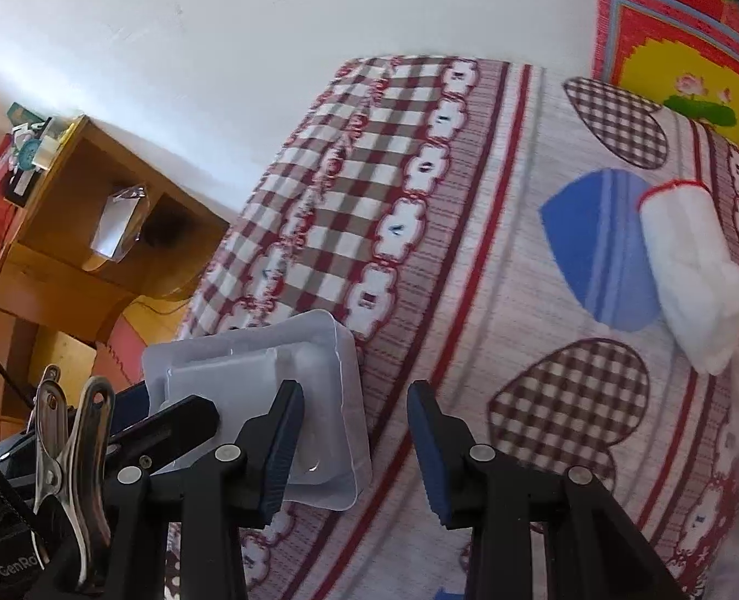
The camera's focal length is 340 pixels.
Figure out whether the surface at 450,144 or the surface at 117,448 is nearer the camera.
Answer: The surface at 117,448
Along the viewing direction, how far away is the surface at 411,521?
Answer: 12.0 cm
What's the straight distance from the surface at 164,316 over to the surface at 470,451?
Answer: 156.2 cm
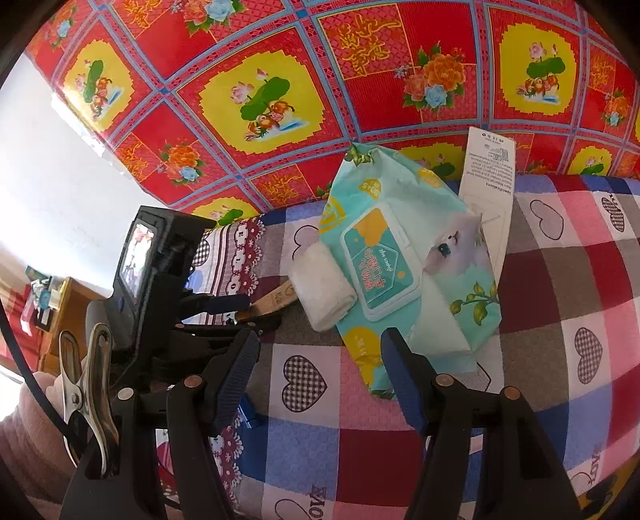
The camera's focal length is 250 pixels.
Figure out whether the bright floral wall covering at pixel 279,72 or the surface at 193,322 is nearer the camera.
Answer: The bright floral wall covering at pixel 279,72
Along the viewing direction, how far away is the surface at 371,256?
Answer: 20.1 cm
What's the straight distance from the surface at 282,429 over to the surface at 193,322?
Answer: 19.5 cm
